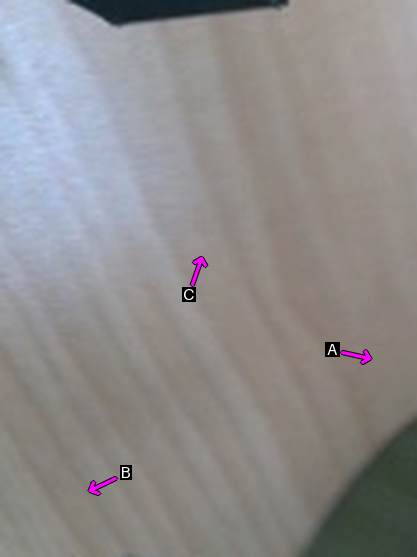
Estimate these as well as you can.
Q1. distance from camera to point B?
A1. approx. 15.8 centimetres

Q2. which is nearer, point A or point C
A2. point C

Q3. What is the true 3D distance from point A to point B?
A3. approx. 7.6 centimetres

